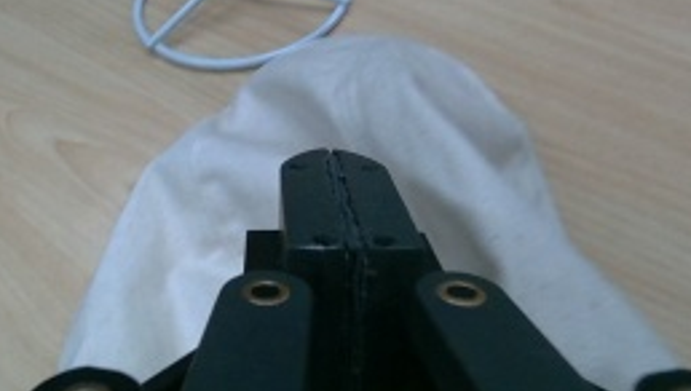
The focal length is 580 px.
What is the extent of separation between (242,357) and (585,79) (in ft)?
0.92

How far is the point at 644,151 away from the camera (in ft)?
0.90

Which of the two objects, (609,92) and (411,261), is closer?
(411,261)

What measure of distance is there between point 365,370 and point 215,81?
0.839 feet

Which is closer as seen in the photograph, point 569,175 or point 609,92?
point 569,175

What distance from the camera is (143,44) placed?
1.088ft

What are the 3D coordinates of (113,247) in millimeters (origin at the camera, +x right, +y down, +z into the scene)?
(-98, 22, 240)

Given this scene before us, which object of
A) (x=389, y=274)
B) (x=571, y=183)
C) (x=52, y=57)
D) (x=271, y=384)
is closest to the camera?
(x=271, y=384)

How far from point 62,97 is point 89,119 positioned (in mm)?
27

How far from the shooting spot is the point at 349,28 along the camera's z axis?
0.33 m

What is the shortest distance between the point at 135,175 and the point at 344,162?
0.18m

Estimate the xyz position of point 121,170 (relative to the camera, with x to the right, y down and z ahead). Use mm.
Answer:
(-111, -13, 279)

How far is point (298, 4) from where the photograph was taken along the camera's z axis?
34.5 cm

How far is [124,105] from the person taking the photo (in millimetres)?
304

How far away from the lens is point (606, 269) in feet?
0.80

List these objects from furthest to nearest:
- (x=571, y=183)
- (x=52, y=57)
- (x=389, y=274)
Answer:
(x=52, y=57), (x=571, y=183), (x=389, y=274)

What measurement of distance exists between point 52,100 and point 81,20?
2.76 inches

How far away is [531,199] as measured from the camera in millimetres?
245

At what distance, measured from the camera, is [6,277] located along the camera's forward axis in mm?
247

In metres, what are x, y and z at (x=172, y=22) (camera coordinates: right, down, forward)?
(-0.100, -0.100, 0.323)

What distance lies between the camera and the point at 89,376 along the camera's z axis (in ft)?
0.20

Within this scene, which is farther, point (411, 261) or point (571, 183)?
point (571, 183)

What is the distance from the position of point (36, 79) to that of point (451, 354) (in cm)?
33.1
